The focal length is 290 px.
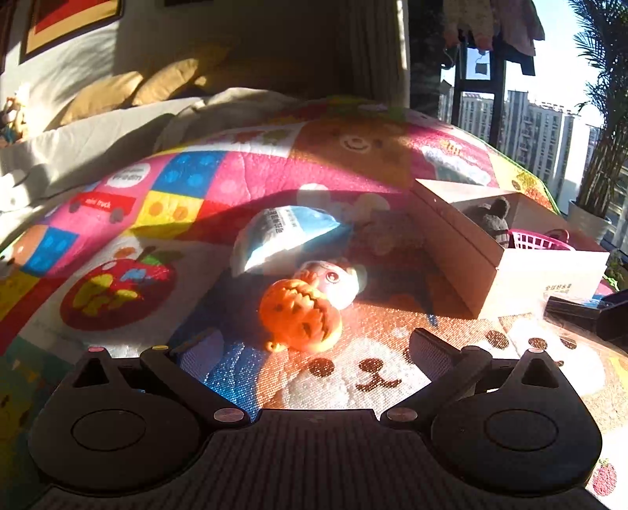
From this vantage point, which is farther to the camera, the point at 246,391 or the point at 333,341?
the point at 333,341

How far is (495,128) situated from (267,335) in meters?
2.93

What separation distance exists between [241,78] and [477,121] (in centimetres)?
260.9

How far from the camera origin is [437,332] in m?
0.21

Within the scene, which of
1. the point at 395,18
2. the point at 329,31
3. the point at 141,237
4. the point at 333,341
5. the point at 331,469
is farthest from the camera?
the point at 329,31

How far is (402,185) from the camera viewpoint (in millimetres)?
425

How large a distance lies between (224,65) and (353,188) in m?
0.88

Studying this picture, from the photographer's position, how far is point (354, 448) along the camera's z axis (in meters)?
0.05

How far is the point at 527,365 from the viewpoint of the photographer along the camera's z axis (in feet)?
0.23

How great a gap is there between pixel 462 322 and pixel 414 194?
18.9cm

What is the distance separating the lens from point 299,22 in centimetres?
94.3

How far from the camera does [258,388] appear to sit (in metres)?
0.16

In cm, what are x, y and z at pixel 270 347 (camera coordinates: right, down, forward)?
(-2.9, 5.8, 18.8)

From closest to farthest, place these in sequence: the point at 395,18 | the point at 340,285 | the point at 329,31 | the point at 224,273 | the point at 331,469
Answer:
the point at 331,469 → the point at 340,285 → the point at 224,273 → the point at 395,18 → the point at 329,31

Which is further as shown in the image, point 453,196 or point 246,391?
point 453,196

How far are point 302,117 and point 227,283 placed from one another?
1.689 feet

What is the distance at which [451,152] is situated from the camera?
48.0 cm

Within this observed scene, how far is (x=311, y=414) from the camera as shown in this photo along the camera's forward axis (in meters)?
0.06

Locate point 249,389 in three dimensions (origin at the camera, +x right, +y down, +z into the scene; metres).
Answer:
(-0.038, 0.077, 0.159)

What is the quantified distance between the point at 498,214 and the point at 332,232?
0.17 meters

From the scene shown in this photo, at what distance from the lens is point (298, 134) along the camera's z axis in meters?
0.45

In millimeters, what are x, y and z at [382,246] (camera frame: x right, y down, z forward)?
(75, -14, 323)

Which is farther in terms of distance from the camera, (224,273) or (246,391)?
(224,273)
